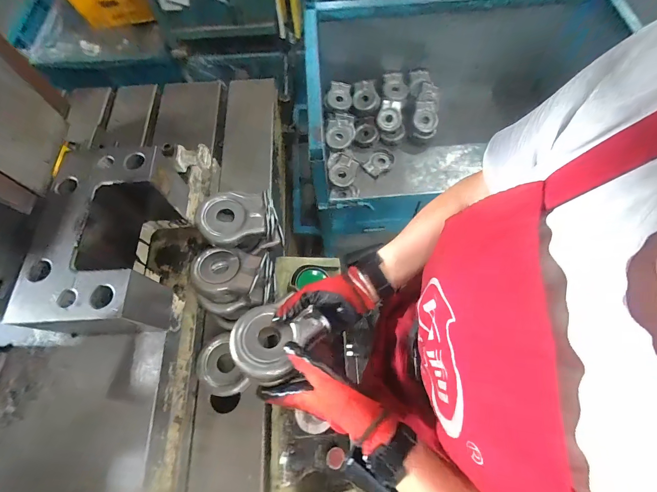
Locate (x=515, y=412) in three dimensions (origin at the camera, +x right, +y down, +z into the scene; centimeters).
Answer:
(12.1, 10.8, 20.1)

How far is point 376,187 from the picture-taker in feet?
3.828

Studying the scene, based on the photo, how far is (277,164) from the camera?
2.594 ft

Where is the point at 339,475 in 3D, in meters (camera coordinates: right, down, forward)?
(0.017, 0.369, 0.498)

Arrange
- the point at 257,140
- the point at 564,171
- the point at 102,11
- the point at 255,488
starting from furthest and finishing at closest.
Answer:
the point at 102,11, the point at 257,140, the point at 255,488, the point at 564,171

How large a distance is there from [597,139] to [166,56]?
1831 mm

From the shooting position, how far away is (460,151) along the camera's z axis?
1168 mm

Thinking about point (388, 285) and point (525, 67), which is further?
point (525, 67)

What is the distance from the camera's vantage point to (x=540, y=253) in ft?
0.671

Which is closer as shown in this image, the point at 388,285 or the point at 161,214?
the point at 388,285

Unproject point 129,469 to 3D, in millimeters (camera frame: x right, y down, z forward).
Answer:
(-239, 268, 373)

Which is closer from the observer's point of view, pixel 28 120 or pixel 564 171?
pixel 564 171

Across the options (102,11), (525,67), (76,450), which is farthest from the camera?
(102,11)

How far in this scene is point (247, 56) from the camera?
1470 mm

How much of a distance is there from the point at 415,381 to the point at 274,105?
71.3 cm

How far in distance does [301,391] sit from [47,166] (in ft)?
1.111

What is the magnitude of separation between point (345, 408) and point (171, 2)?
165.9 cm

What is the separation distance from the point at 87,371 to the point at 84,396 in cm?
3.2

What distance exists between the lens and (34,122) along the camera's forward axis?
10.10 inches

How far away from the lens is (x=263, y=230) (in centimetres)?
54.9

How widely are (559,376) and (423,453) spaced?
19.8cm

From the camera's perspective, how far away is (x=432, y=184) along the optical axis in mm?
1137

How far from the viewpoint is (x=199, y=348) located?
51.9 cm
